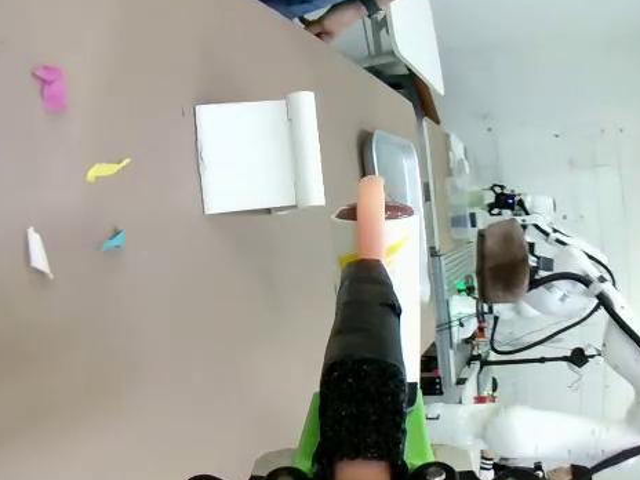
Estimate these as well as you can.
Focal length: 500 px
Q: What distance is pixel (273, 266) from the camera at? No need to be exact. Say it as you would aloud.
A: Fifty-five centimetres.
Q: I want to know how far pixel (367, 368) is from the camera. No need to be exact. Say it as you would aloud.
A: Ten centimetres.
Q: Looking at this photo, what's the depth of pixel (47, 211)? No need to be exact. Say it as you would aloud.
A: Thirty centimetres.
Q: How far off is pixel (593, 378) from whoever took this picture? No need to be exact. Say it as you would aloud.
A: Three hundred thirty-two centimetres.
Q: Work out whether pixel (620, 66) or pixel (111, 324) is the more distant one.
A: Pixel (620, 66).
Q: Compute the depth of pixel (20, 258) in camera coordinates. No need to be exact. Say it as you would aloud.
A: Twenty-eight centimetres.
